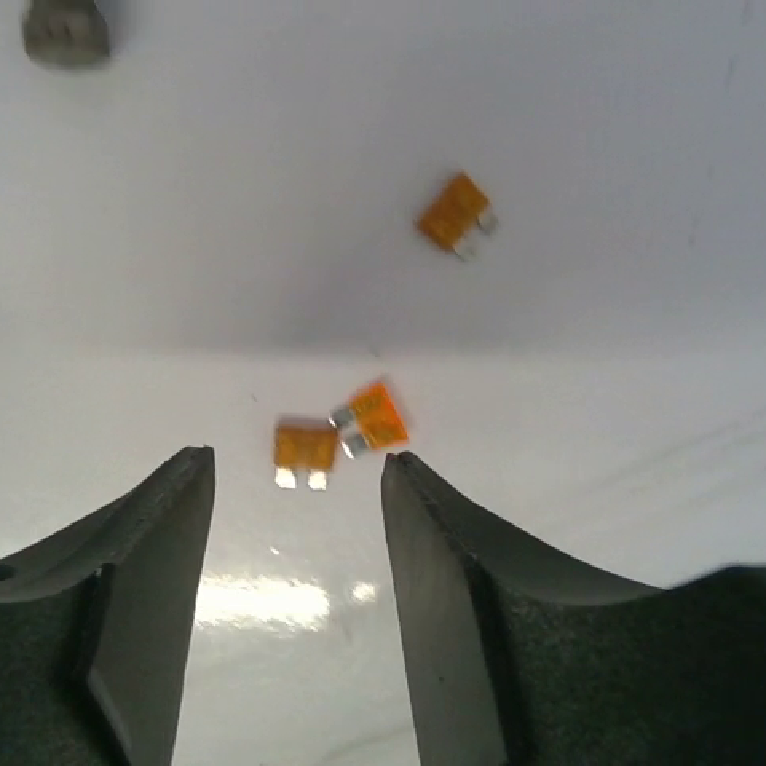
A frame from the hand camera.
**Question:** pointing line of jaws within 0.031 m of the tiny orange fuse at x=461, y=208
A) No B) Yes
**Answer:** A

**Question:** Along the gripper's pointing direction, would the tiny orange fuse at x=461, y=208 lie beyond a 0.2 m advance?
A) No B) Yes
**Answer:** A

